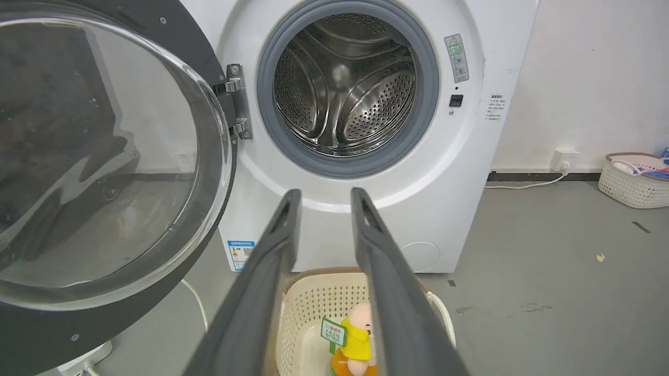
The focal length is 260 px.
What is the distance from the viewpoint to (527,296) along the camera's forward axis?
0.643 m

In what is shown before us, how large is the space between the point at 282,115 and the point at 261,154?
10.5cm

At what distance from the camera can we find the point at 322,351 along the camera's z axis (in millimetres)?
527

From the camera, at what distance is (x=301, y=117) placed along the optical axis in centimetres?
85.0

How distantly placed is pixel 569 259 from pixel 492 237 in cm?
21.7

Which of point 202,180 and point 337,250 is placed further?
point 337,250

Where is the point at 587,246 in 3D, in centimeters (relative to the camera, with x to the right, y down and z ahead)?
(82.9, 20.9, 78.3)

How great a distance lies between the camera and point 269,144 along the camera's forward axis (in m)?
0.527

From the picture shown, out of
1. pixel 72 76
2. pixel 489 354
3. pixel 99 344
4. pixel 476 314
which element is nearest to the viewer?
pixel 72 76

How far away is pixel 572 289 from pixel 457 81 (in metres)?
0.663

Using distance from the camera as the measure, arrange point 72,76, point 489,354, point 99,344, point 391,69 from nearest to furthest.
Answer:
point 72,76 < point 99,344 < point 489,354 < point 391,69

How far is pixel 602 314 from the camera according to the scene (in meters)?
0.586

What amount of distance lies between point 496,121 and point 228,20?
0.504m

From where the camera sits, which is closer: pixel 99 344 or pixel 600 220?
pixel 99 344

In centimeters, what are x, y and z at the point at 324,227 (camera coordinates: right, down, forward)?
(-1.6, 11.0, 60.5)

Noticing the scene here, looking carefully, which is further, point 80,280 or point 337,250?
point 337,250

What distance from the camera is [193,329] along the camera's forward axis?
58.5 centimetres

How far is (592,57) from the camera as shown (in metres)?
0.876

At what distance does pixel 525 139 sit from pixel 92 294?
4.424 feet

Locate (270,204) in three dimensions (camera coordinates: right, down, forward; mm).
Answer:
(-135, 51, 574)

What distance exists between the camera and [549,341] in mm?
542

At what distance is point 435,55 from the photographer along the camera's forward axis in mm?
440

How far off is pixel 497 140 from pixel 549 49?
720 millimetres
